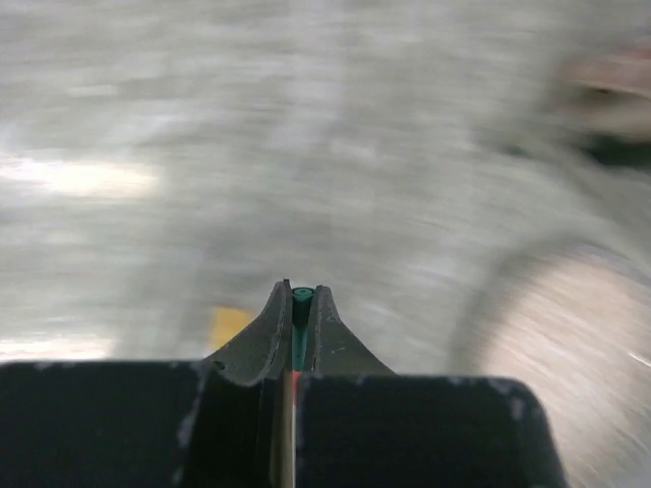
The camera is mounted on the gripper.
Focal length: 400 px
The camera sees the spot at pixel <78, 445> at a depth of 3.0 cm.
Between the spot at pixel <265, 287> and the spot at pixel <580, 448>, the distance is 40.6 cm.
In this image, the depth of the spot at pixel <45, 143> is roughly 23.7 cm.
Along the camera's viewing axis, the spot at pixel <106, 334> is 25.6 cm out.
The spot at pixel <400, 115> lies at roughly 33.1 cm from the camera.
From where the picture was taken, the spot at pixel <603, 458> is about 44.1 cm away.
Between the spot at pixel <265, 287> and the spot at pixel <580, 448>, the one that comes first in depth is the spot at pixel <265, 287>.
distance from the spot at pixel <106, 334> to the spot at pixel <78, 445> is roughly 26.1 cm
